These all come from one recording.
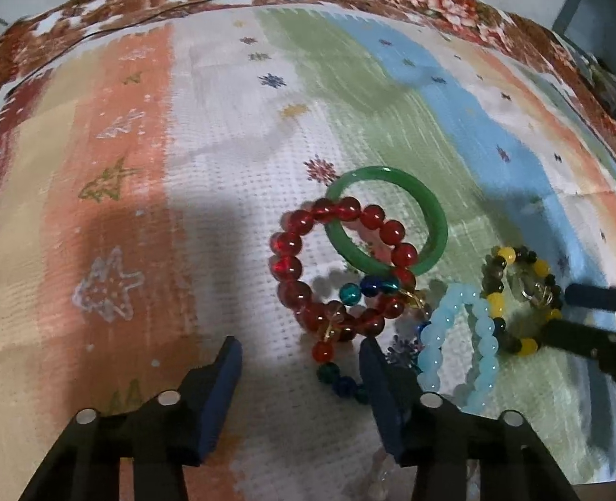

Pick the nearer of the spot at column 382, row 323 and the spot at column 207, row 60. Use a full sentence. Between the spot at column 382, row 323 and the spot at column 207, row 60, the lens is nearest to the spot at column 382, row 323.
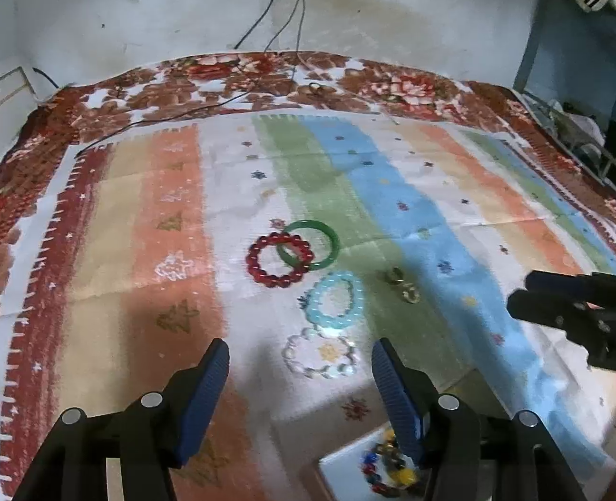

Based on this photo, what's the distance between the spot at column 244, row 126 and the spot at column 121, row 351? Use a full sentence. The distance from the spot at column 244, row 126 to the spot at column 121, row 351 is 0.486 m.
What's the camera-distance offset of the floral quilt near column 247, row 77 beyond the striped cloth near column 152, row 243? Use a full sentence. Behind the striped cloth near column 152, row 243, at a greater camera distance, sits the floral quilt near column 247, row 77, by 0.445 m.
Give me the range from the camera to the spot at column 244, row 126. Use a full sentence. Looking through the camera, the spot at column 244, row 126 is about 0.556 m away.
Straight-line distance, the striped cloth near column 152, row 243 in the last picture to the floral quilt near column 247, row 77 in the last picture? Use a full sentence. The striped cloth near column 152, row 243 in the last picture and the floral quilt near column 247, row 77 in the last picture are 0.681 m apart.
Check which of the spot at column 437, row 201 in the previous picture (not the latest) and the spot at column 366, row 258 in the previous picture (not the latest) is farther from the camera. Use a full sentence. Checking the spot at column 437, row 201 in the previous picture (not the latest) against the spot at column 366, row 258 in the previous picture (not the latest), the farther from the camera turns out to be the spot at column 437, row 201 in the previous picture (not the latest).
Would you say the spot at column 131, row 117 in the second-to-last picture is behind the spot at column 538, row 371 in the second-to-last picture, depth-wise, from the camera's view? yes
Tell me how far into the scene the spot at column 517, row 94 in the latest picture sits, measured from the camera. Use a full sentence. Judging by eye, the spot at column 517, row 94 in the latest picture is 0.987 m from the camera.
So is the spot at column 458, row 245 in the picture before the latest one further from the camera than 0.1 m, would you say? yes
